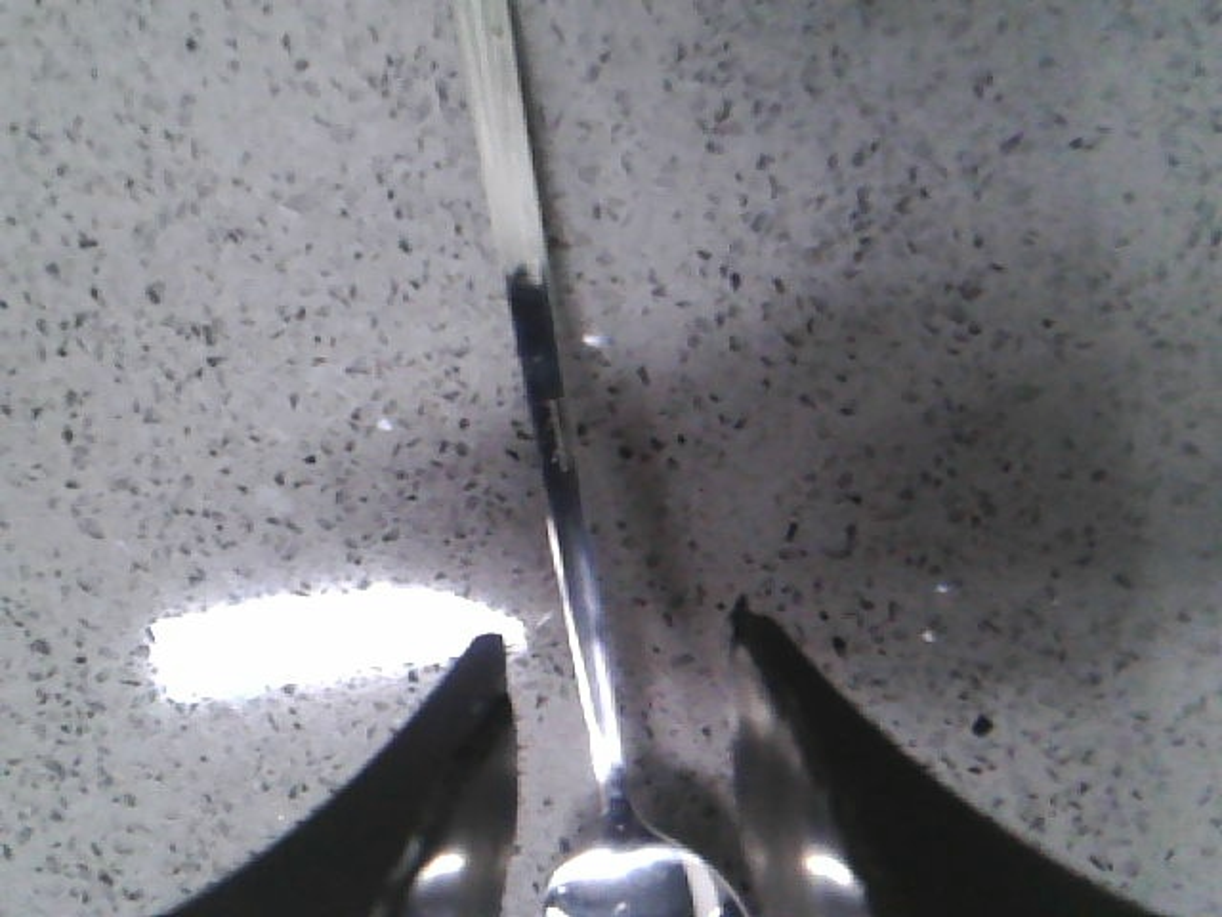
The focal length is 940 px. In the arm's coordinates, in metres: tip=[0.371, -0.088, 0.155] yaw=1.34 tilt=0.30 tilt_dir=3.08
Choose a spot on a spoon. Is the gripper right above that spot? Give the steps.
Spoon: pixel (634, 874)
Spot straight below the gripper: (639, 606)
Gap right in the picture: about -0.002 m
Gap up in the picture: about -0.047 m
Picture right, in the arm's axes = (cos(yaw), sin(yaw)) = (cos(1.34), sin(1.34)) = (0.229, 0.973)
Picture up, in the arm's axes = (-sin(yaw), cos(yaw)) = (-0.973, 0.229)
Move = gap right * picture right + gap up * picture up = -0.002 * (0.229, 0.973) + (-0.047) * (-0.973, 0.229) = (0.045, -0.013) m
New position = tip + move = (0.371, -0.088) + (0.045, -0.013) = (0.416, -0.101) m
Distance to move = sqrt(0.045^2 + (-0.013)^2) = 0.047 m
Lined up (within 0.02 m)? 0.047 >= 0.02, so no
